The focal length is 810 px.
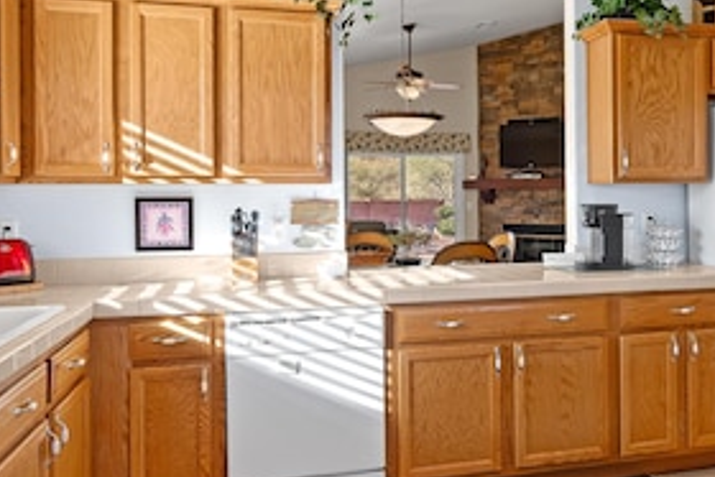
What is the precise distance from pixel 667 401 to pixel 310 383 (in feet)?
5.22

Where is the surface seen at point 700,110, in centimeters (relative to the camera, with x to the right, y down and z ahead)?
(169, -63, 376)

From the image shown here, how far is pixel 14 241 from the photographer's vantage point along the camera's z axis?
3.57m

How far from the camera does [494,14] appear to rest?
819 cm

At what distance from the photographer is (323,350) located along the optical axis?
10.6 ft

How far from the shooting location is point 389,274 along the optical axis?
3905 millimetres

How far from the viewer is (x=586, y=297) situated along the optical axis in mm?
3417

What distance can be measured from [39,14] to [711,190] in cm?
312

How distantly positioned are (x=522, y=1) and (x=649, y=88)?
4.17m

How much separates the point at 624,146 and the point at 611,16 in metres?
0.63

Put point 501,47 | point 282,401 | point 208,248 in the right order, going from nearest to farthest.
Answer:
point 282,401, point 208,248, point 501,47

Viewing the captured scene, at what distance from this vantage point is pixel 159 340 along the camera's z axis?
10.4 feet

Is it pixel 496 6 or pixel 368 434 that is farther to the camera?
pixel 496 6

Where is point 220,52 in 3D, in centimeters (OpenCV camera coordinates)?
(-55, -79, 350)

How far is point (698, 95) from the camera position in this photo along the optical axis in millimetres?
3751

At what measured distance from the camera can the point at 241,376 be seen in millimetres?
3203

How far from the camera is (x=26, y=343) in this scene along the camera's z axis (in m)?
2.30

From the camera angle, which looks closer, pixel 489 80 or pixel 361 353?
pixel 361 353

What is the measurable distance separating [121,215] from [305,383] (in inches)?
47.6

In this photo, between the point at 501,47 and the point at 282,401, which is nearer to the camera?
the point at 282,401

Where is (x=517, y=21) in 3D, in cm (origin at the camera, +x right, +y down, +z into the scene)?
(178, -240, 869)

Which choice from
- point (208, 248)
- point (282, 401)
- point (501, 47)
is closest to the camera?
point (282, 401)

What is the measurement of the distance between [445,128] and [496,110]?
2.37ft
